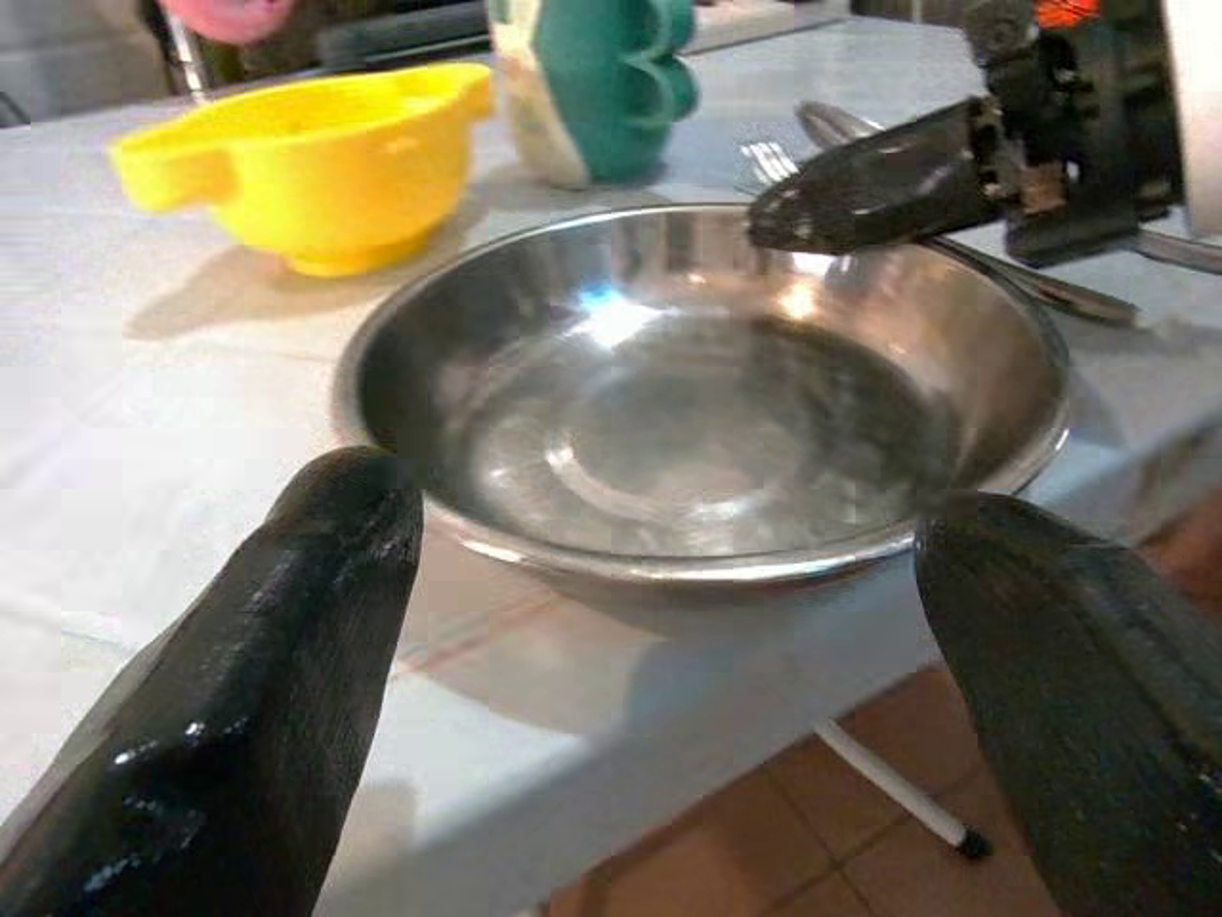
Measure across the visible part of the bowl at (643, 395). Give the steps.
True span ≈ 14.7 cm
Edge pixels: (337, 395), (1066, 395)
Apparent span = 1066 − 337 = 729 px
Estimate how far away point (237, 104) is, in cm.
31.2
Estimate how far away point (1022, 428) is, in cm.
15.9
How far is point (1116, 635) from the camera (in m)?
0.064
